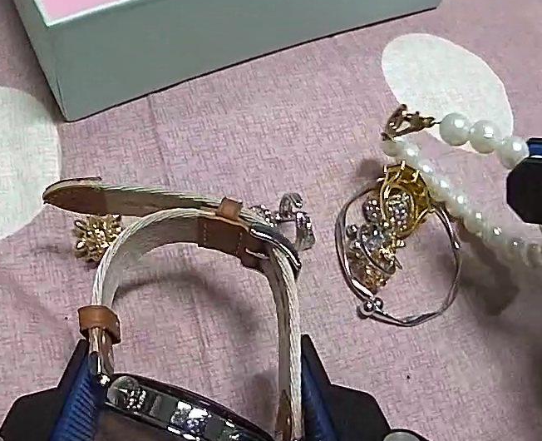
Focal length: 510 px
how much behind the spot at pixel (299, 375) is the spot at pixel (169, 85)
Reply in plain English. Close to 3.2 inches.
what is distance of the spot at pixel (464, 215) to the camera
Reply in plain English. 7.1 inches, roughly.
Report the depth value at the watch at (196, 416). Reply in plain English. 3.4 inches or so.
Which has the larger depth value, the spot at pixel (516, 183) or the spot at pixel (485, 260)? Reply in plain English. My answer is the spot at pixel (485, 260).
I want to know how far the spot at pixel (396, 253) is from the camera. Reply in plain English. Somewhere near 6.9 inches.
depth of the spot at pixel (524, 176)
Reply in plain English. Looks like 5.0 inches.
